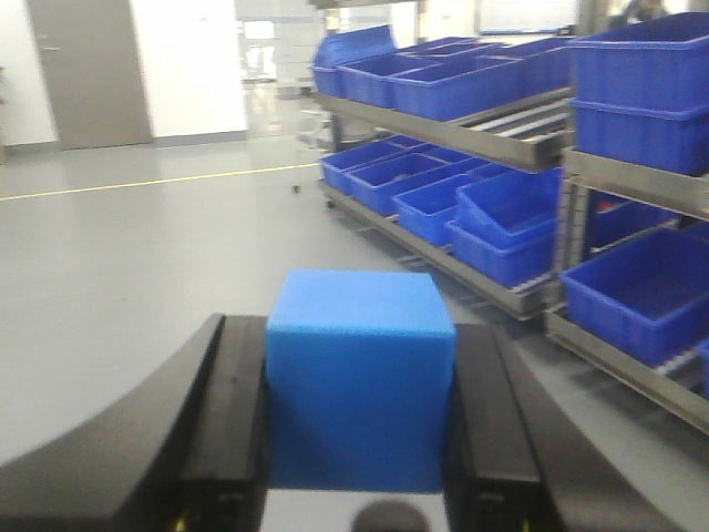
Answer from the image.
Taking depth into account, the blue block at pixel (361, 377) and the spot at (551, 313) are 1.8 meters apart.
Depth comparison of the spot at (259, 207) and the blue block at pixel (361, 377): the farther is the spot at (259, 207).
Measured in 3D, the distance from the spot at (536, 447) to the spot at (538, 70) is 2.3 meters.
